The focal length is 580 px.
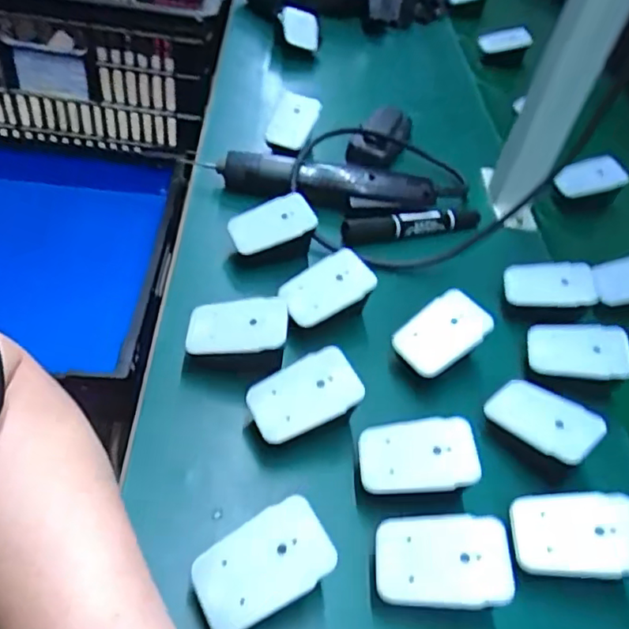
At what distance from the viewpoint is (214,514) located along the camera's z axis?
340 millimetres

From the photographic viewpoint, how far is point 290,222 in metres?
0.474

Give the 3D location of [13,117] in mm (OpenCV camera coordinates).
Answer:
(-461, -301, 883)

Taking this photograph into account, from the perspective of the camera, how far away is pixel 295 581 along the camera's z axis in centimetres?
28.9

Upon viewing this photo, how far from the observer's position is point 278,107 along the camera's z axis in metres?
0.604

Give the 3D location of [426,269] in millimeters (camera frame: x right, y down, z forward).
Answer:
(97, -39, 501)

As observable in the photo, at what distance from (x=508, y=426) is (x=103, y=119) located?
0.766 metres

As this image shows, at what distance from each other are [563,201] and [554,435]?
0.330 metres

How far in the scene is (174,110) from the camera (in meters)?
0.867

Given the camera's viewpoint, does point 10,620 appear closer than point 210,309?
Yes

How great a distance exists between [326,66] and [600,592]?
0.665 m

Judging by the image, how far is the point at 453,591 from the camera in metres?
0.299

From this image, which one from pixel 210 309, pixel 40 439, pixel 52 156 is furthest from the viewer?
pixel 52 156

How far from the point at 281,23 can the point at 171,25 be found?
148 millimetres

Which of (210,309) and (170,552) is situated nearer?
(170,552)

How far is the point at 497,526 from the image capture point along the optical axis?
1.033 feet

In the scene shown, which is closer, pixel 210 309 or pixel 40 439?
pixel 40 439

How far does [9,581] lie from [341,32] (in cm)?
77.2

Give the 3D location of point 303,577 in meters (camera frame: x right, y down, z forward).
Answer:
(-0.006, 0.131, 0.289)

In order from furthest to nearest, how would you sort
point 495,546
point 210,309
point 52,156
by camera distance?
point 52,156
point 210,309
point 495,546

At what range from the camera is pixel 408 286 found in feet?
1.616

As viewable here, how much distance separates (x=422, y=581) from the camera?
11.94 inches

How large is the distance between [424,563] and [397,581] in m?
0.017
